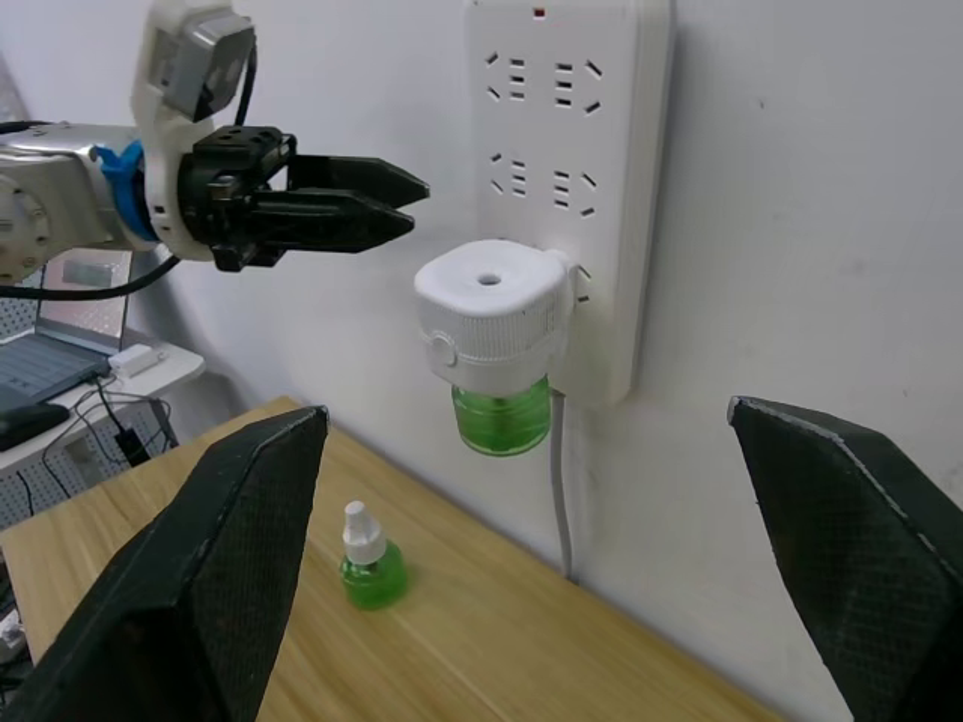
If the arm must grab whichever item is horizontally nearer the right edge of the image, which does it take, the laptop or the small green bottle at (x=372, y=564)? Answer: The small green bottle
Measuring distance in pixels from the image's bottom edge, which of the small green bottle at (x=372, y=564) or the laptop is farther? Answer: The laptop
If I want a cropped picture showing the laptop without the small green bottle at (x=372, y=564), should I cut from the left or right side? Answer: Right
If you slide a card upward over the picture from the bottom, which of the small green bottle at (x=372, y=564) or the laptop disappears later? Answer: The laptop
